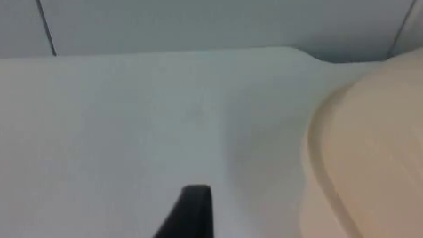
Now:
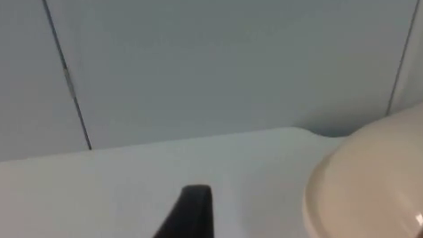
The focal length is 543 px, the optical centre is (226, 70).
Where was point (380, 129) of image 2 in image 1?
[415, 66]
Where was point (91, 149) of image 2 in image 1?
[55, 55]
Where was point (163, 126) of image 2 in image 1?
[140, 34]
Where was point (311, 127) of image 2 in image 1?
[308, 49]
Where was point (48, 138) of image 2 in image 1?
[2, 34]
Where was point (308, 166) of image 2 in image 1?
[302, 93]
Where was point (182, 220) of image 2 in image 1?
on the gripper
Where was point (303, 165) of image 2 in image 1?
[296, 92]
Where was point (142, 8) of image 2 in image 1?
out of view
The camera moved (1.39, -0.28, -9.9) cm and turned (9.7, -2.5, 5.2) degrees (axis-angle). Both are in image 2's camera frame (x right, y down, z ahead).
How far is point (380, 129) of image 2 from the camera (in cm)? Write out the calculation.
Same point in image 1: (415, 66)
Lens distortion: small
With the camera's turn undone = (415, 66) rotated by (-9.7, 2.5, -5.2) degrees = (447, 140)
Shift in x = 447 - 380 = 67 px
Pixels from centre = 447 - 226 = 221 px
Depth = (focal length * move right - pixels from centre * move ahead) / shift = (543 * 1.39 - 221 * (-9.9)) / 67 = (754.77 - (-2187.9)) / 67 = 2942.67 / 67 = 43.9 cm
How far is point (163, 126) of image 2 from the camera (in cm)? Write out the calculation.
Same point in image 1: (140, 34)
Lens distortion: small
With the camera's turn undone = (140, 34) rotated by (-9.7, 2.5, -5.2) degrees = (165, 133)
Shift in y = 133 - 126 = 7 px, too small to triangulate
Depth ~ 69.7 cm
